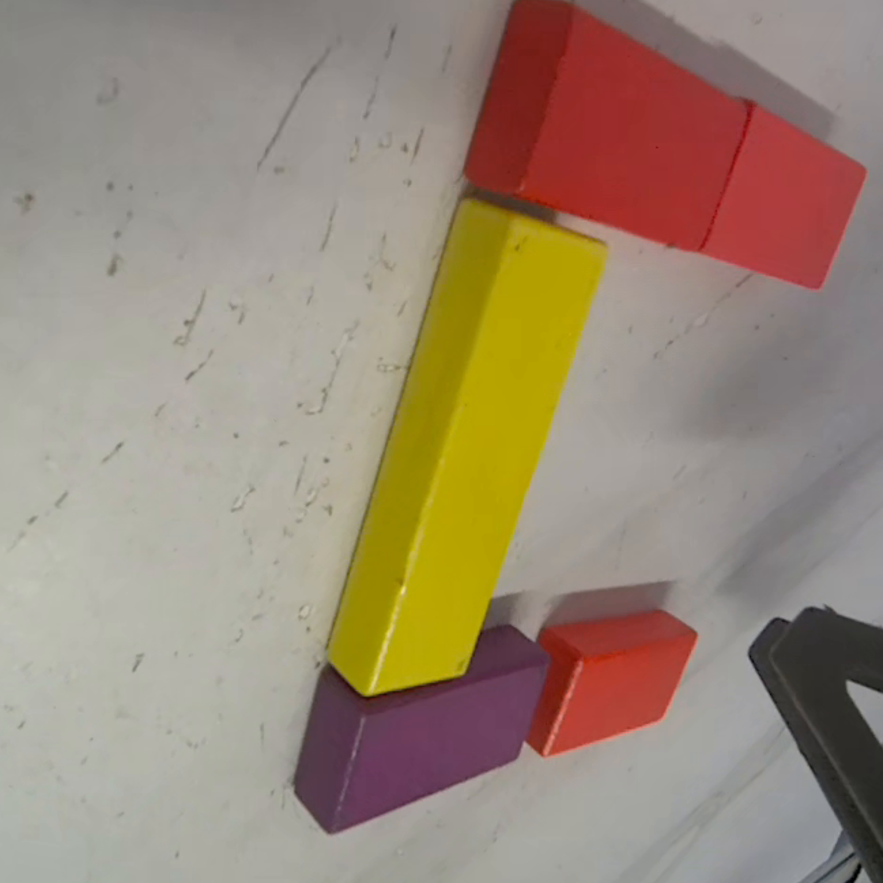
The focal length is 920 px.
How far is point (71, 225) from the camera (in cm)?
11.9
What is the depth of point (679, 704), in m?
0.312
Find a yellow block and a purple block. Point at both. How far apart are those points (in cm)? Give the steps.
Yellow block: pixel (505, 320), depth ≈ 16.0 cm
Purple block: pixel (396, 746), depth ≈ 18.9 cm
Offset across the image ≈ 8.1 cm
Depth offset = 18.9 - 16.0 = 2.9 cm
Distance = √(offset across the image² + depth offset²) = √(8.1² + 2.9²) = 8.6 cm
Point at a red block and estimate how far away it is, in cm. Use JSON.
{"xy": [614, 671], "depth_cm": 23.9}
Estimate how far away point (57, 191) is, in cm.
11.7
